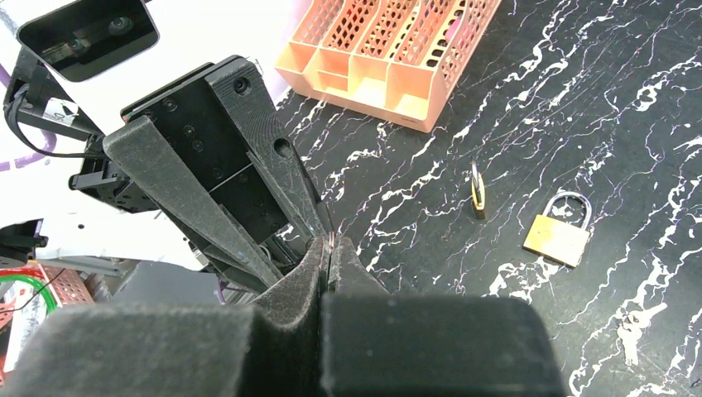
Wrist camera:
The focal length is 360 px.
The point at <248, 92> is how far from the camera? About 16.4 centimetres
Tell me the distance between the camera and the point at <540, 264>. About 48.4 centimetres
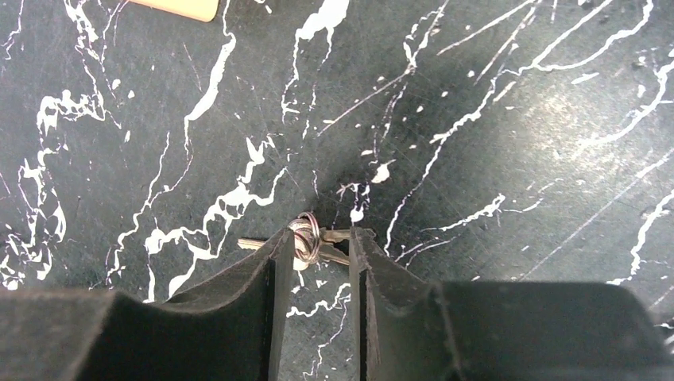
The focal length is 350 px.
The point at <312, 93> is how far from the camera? About 14.9 centimetres
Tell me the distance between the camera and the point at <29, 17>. About 19.9 centimetres
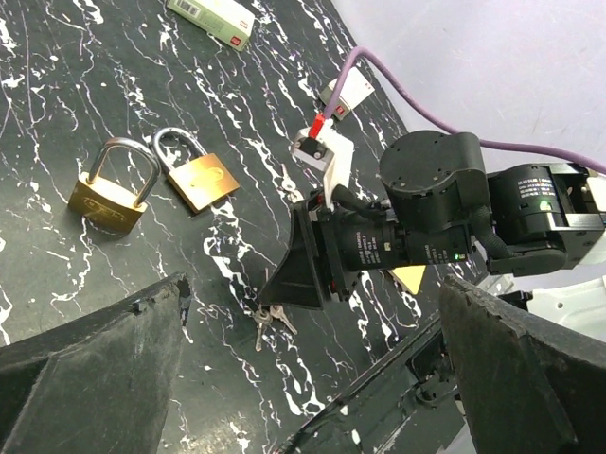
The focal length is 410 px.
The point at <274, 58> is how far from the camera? About 65.8 centimetres
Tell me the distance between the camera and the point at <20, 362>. About 6.9 centimetres
